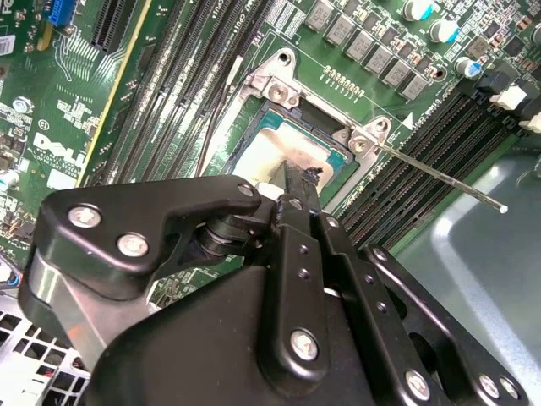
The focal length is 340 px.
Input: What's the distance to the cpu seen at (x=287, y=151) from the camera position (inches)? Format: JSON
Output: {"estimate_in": 6.3}
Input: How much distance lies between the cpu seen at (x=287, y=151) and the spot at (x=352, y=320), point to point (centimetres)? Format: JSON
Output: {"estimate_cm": 9.4}
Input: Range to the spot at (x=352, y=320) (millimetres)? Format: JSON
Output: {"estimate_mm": 83}
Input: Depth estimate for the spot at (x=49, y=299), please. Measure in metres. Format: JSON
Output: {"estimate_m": 0.069}
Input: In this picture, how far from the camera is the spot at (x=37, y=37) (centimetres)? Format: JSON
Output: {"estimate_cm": 12.8}
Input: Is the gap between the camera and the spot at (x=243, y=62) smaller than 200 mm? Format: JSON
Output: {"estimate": true}
